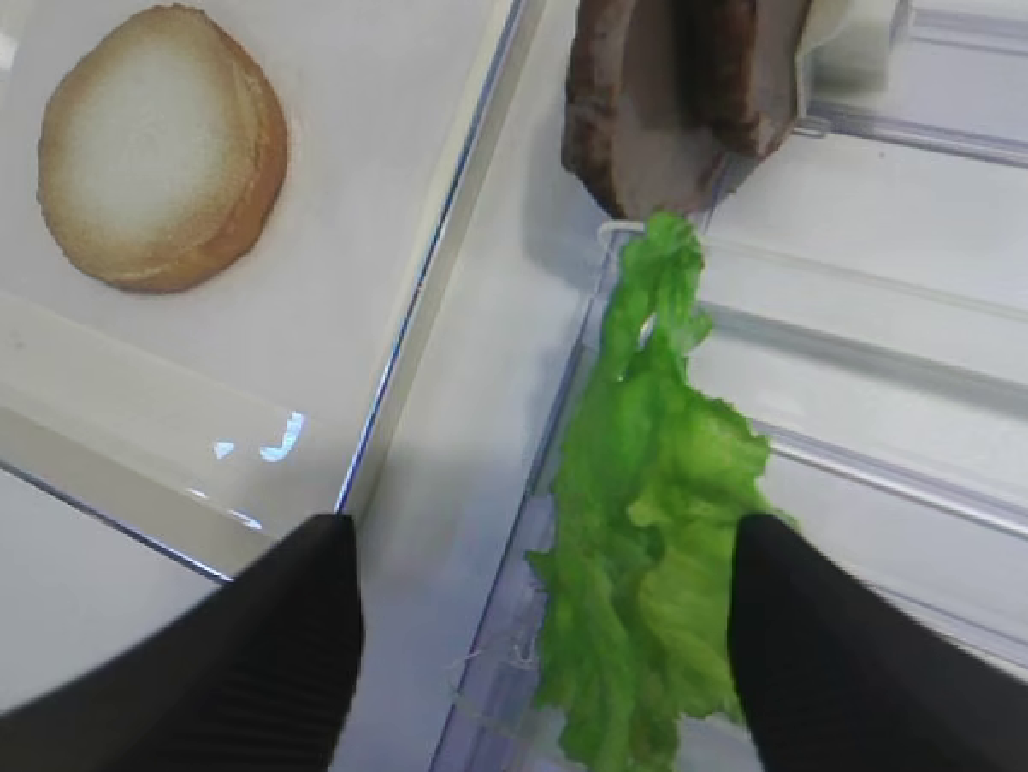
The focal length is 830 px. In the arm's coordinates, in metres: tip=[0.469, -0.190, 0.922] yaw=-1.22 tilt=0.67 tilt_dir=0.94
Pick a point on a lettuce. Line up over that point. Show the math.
Lettuce: pixel (661, 516)
Going straight down, the gripper lands at: (632, 596)
Error right in the picture ≈ 0.008 m
Error up in the picture ≈ 0.014 m
Picture right, in the arm's axes = (cos(yaw), sin(yaw)) = (cos(-1.22), sin(-1.22)) = (0.344, -0.939)
Picture up, in the arm's axes = (-sin(yaw), cos(yaw)) = (0.939, 0.344)
Move = error right × picture right + error up × picture up = 0.008 × (0.344, -0.939) + 0.014 × (0.939, 0.344) = (0.016, -0.003) m
Goal = tip + move = (0.469, -0.190) + (0.016, -0.003) = (0.485, -0.193) m
Length of the move = √(0.016² + (-0.003)²) = 0.016 m
Lined up before the move (within 0.02 m)? 0.016 < 0.02, so yes
